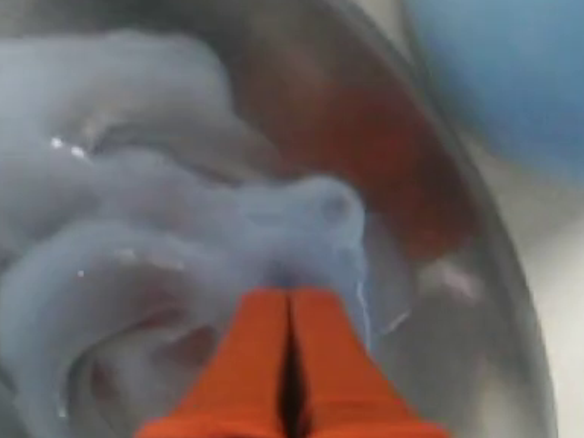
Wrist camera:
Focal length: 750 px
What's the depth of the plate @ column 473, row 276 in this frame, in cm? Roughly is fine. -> 14 cm.
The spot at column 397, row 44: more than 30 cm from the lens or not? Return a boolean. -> False
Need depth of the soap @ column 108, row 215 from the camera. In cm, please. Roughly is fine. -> 12 cm.
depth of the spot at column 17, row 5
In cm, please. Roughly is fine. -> 11 cm.
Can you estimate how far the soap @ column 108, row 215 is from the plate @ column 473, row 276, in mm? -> 66 mm.
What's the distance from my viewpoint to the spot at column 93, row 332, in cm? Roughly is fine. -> 12 cm.
